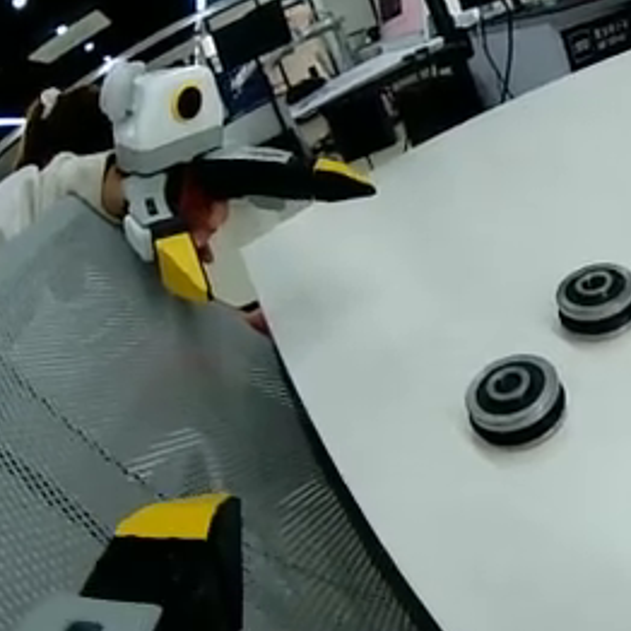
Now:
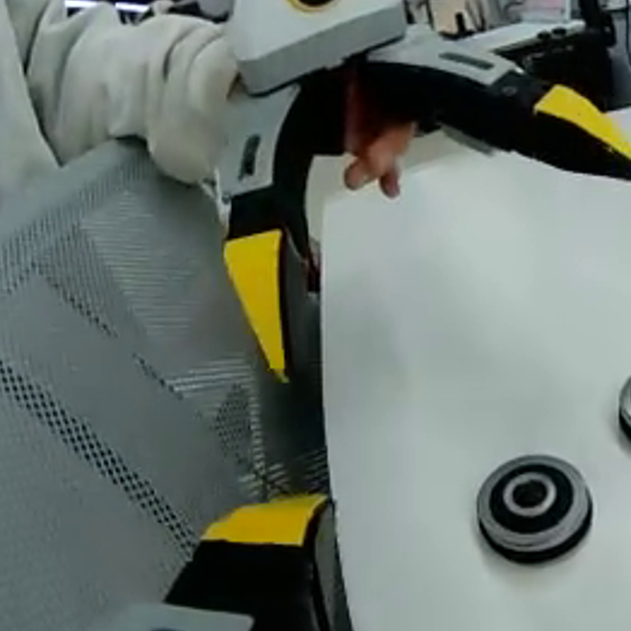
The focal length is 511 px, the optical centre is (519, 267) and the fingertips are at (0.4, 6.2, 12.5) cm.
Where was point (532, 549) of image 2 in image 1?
[520, 426]
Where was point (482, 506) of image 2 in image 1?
[471, 403]
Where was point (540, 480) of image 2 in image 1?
[515, 371]
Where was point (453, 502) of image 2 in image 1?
[441, 408]
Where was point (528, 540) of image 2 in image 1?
[514, 419]
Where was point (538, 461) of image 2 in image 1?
[510, 359]
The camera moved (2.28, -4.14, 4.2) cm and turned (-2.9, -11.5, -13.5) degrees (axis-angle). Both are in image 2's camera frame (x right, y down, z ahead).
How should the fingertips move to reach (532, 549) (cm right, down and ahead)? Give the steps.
Same point in image 1: (520, 426)
Lens distortion: too large to triangulate
Depth by eye: about 15.8 cm
Right of the camera: about 0.4 cm
Down from the camera: about 9.8 cm
From the fingertips = (right, down, depth) - fingertips = (0.4, 9.8, 15.8) - (0.4, 6.2, 12.5) = (0.0, 3.6, 3.3) cm
Is that point where the fingertips would close? no
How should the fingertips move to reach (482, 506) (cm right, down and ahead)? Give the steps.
Same point in image 1: (471, 403)
Lens distortion: too large to triangulate
Depth by eye: about 17.5 cm
Right of the camera: about -1.4 cm
Down from the camera: about 8.9 cm
From the fingertips = (right, down, depth) - fingertips = (-1.4, 8.9, 17.5) - (0.4, 6.2, 12.5) = (-1.8, 2.7, 5.0) cm
Is that point where the fingertips would close? no
